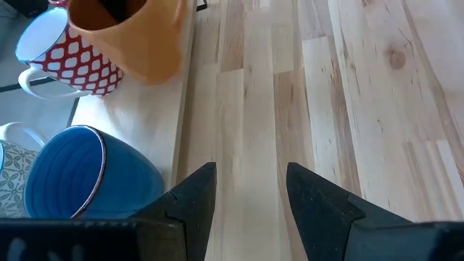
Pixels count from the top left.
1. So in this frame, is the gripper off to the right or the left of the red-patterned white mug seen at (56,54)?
right
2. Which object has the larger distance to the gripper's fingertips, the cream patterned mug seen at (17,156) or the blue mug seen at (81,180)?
the cream patterned mug
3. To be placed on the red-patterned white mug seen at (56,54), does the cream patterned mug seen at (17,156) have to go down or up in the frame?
up
